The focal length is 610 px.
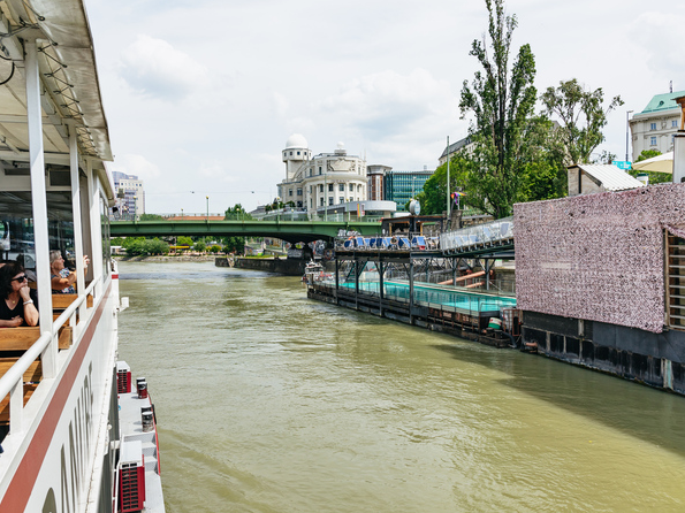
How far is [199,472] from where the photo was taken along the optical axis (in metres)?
10.6

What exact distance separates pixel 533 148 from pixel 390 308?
1276 centimetres

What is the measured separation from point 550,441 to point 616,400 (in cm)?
341

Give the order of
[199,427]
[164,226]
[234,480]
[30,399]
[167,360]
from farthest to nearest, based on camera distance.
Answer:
[164,226] > [167,360] > [199,427] > [234,480] > [30,399]

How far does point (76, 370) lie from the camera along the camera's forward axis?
3.97 metres

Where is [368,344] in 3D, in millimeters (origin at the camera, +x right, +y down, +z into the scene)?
(981, 3281, 22557)

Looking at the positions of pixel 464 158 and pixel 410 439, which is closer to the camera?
pixel 410 439

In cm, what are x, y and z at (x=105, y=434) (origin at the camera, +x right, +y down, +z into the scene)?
(-237, 178, 601)

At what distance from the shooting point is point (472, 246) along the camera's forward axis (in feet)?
82.1

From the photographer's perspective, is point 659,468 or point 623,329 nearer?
point 659,468

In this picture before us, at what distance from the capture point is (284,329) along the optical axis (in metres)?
26.3

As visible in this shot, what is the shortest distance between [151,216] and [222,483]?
41970 millimetres

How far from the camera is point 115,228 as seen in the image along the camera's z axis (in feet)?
156

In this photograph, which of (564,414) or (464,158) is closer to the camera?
(564,414)

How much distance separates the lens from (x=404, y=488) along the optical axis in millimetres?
9911

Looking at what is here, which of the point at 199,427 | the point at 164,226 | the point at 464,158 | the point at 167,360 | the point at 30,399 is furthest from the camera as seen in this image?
the point at 164,226

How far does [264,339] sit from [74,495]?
1977cm

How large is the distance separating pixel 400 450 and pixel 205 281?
48317 mm

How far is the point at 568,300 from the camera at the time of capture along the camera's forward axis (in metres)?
18.2

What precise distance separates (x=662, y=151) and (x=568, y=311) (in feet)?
221

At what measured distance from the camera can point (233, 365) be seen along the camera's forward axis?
1883cm

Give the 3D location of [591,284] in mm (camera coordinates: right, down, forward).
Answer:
(7005, 797, 17190)

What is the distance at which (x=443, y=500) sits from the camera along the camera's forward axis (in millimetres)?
9514
